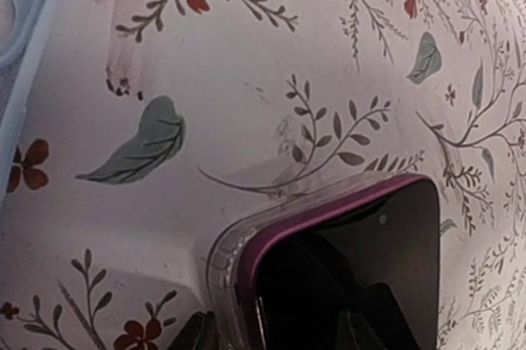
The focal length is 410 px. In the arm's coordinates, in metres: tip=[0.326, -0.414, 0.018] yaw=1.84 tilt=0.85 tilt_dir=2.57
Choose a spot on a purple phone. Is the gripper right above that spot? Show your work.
Purple phone: at (358, 233)
Where the gripper would land: (276, 331)
Offset right in the picture ~ 0.022 m
Offset up in the picture ~ 0.024 m
Picture right, in the arm's axes = (cos(yaw), sin(yaw)) = (cos(1.84), sin(1.84)) = (-0.266, 0.964)
Picture up, in the arm's axes = (-sin(yaw), cos(yaw)) = (-0.964, -0.266)
Move = offset right * picture right + offset up * picture up = 0.022 * (-0.266, 0.964) + 0.024 * (-0.964, -0.266) = (-0.029, 0.015) m
Goal = tip + move = (0.326, -0.414) + (-0.029, 0.015) = (0.297, -0.399) m
Distance to move = sqrt((-0.029)**2 + 0.015**2) = 0.033 m
Lined up (within 0.02 m)? 0.033 >= 0.02, so no
